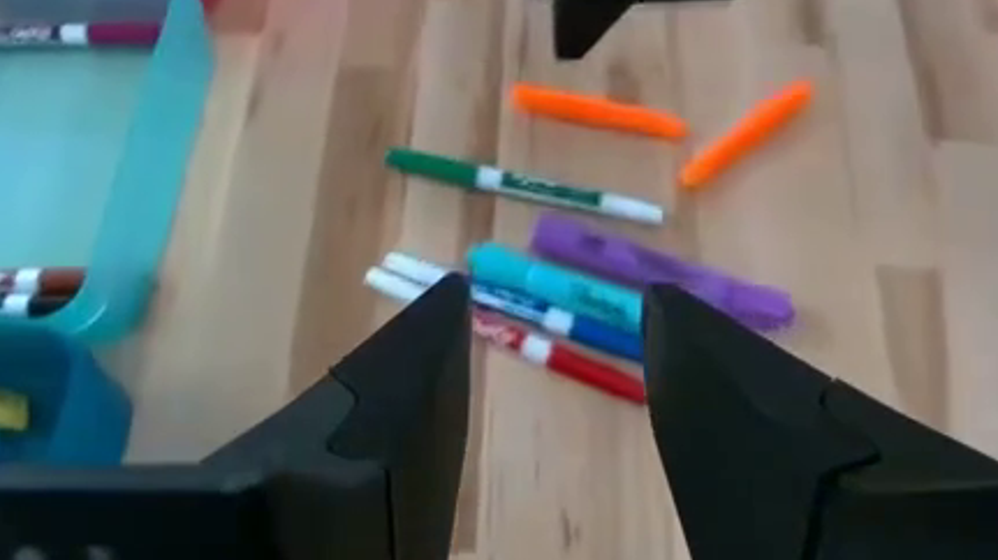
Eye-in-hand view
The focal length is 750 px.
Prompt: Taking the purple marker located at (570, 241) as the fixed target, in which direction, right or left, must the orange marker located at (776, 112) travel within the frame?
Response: Left.

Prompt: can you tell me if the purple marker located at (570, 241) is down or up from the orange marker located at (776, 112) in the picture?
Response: Down.

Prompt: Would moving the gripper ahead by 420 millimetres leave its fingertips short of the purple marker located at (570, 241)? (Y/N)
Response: N.

